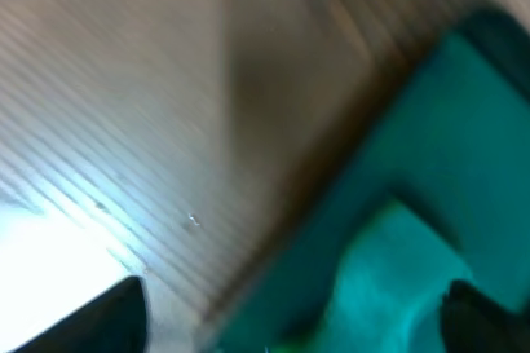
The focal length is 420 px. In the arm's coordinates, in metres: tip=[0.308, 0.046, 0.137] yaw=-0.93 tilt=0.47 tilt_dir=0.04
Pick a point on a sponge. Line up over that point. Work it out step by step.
Sponge: at (389, 281)
Spot straight below the gripper: (220, 193)
Gap right in the picture: about 0.091 m
Gap up in the picture: about -0.048 m
Picture right, in the arm's axes = (cos(yaw), sin(yaw)) = (cos(-0.93), sin(-0.93)) = (0.598, -0.802)
Picture up, in the arm's axes = (-sin(yaw), cos(yaw)) = (0.802, 0.598)
Move = gap right * picture right + gap up * picture up = 0.091 * (0.598, -0.802) + (-0.048) * (0.802, 0.598) = (0.016, -0.102) m
Goal = tip + move = (0.308, 0.046) + (0.016, -0.102) = (0.324, -0.056) m
Distance to move = sqrt(0.016^2 + (-0.102)^2) = 0.103 m
Lined up before the move (within 0.02 m)? 0.103 >= 0.02, so no
